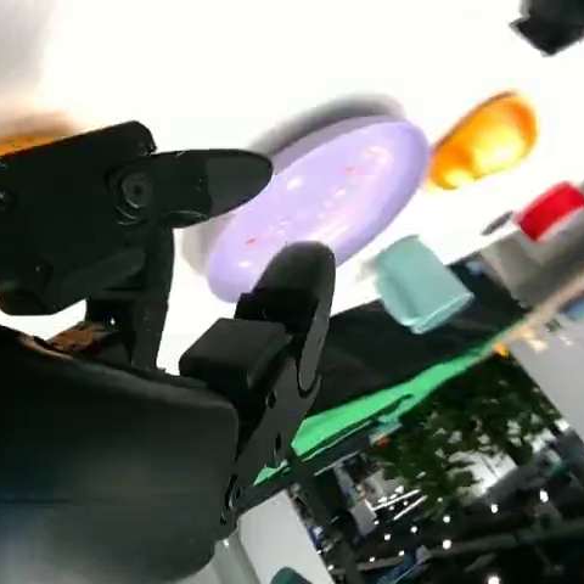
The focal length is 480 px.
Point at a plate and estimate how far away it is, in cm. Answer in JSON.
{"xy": [327, 200], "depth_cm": 38.0}
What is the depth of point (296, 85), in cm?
26.2
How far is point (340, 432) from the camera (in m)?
1.195
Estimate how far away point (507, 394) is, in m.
3.655
